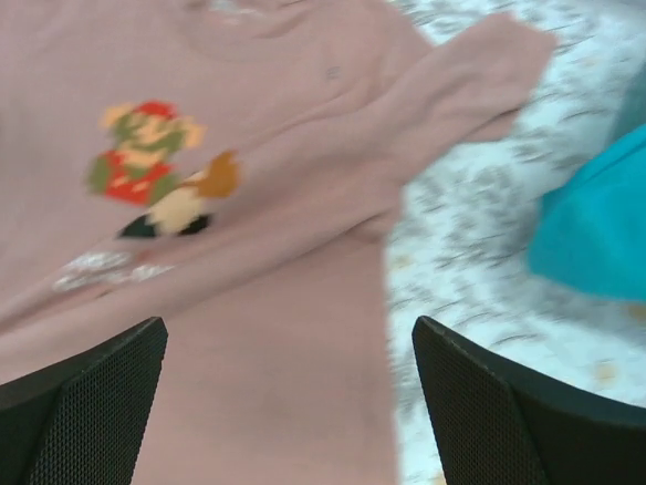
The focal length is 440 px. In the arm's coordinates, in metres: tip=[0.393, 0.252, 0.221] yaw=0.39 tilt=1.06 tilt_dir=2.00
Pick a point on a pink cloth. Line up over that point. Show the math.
Pink cloth: at (285, 116)
Where the gripper would land: (310, 342)
Gap right in the image ≈ -0.021 m
Gap up in the image ≈ 0.198 m
Image right, in the arm's axes = (cos(yaw), sin(yaw)) = (cos(0.39), sin(0.39)) = (0.925, 0.380)
Image up, in the arm's axes = (-sin(yaw), cos(yaw)) = (-0.380, 0.925)
Move = gap right × image right + gap up × image up = -0.021 × (0.925, 0.380) + 0.198 × (-0.380, 0.925) = (-0.095, 0.175) m
New position = tip + move = (0.393, 0.252) + (-0.095, 0.175) = (0.298, 0.427) m
Length of the move = √((-0.095)² + 0.175²) = 0.199 m
Lined up before moving (within 0.02 m)? 0.199 ≥ 0.02, so no
